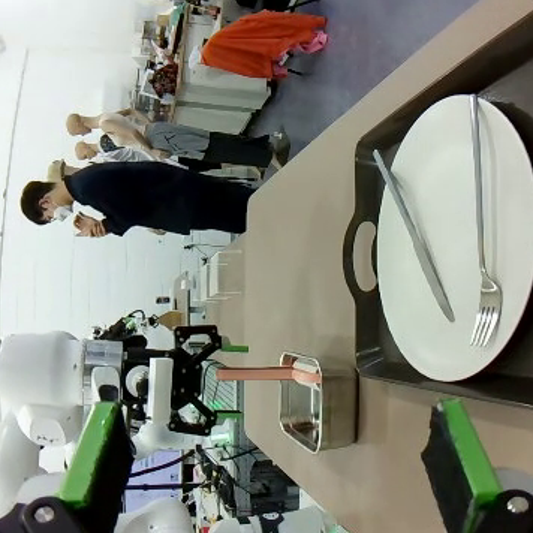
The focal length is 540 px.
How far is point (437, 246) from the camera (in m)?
0.512
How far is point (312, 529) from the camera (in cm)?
111.3
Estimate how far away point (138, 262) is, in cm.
451.3
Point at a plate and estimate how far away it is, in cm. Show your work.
Pixel: (431, 166)
Edge pixels: (443, 381), (469, 120)
Span in pixels = √((469 - 443)² + (381 - 120)²) = 262 px
Physical span ≈ 23.6 cm
Distance = focal length × physical span / span in pixels = 540 × 23.6 / 262 = 48.6 cm
